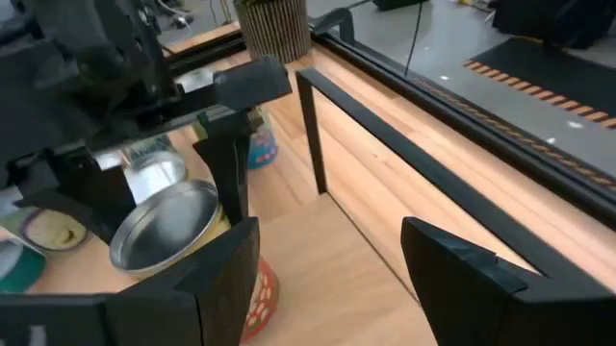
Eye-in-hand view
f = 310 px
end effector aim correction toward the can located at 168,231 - Left 9 centimeters; down 4 centimeters.
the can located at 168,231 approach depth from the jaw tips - 6 centimeters.
